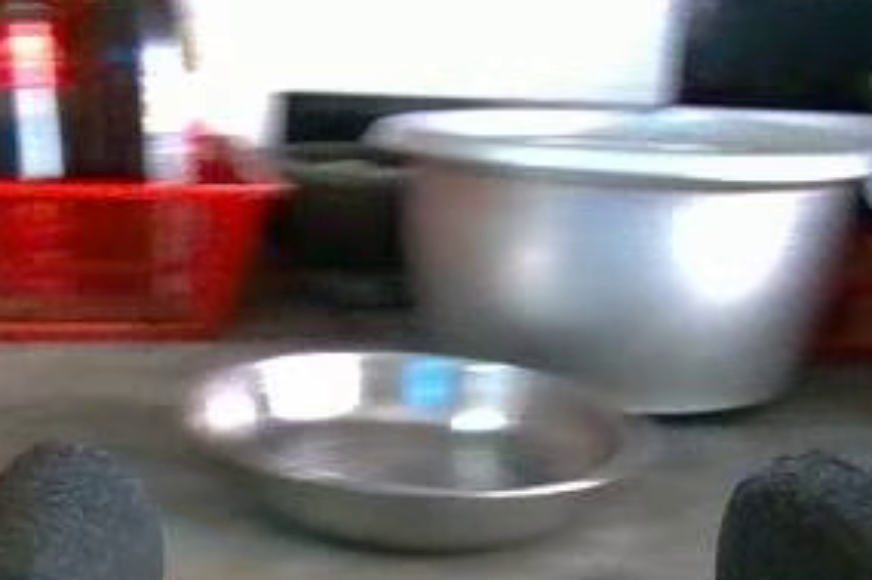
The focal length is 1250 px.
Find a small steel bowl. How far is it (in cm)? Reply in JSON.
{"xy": [434, 452], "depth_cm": 49.3}
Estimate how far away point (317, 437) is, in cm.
49.3
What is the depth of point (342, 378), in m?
0.52
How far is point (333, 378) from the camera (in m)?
0.51
